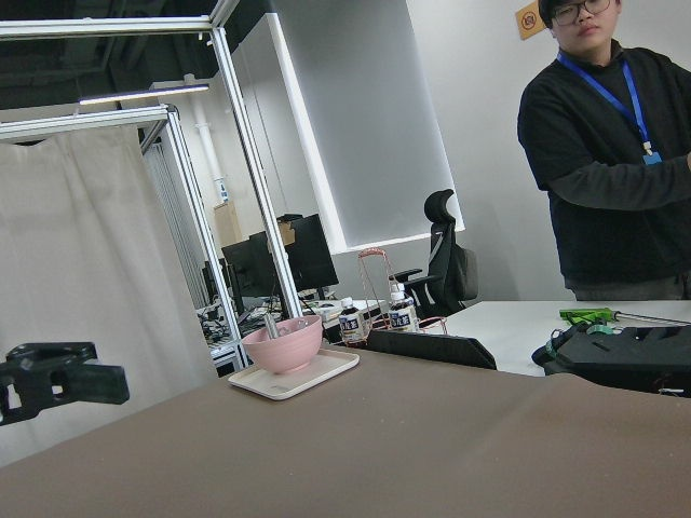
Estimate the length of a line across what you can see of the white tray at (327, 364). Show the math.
True span ≈ 25.8 cm
Edge pixels: (244, 388), (359, 360)
Apparent span = √((359 − 244)² + (388 − 360)²) = 118 px
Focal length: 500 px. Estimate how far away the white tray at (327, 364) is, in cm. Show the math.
Distance from the camera = focal length × true span / apparent span = 500 × 25.8 / 118 = 109.3 cm
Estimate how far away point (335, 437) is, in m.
0.748
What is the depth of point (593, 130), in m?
1.315
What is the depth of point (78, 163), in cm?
170.0
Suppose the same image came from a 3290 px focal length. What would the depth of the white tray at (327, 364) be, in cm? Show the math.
Distance from the camera = focal length × true span / apparent span = 3290 × 25.8 / 118 = 719.3 cm
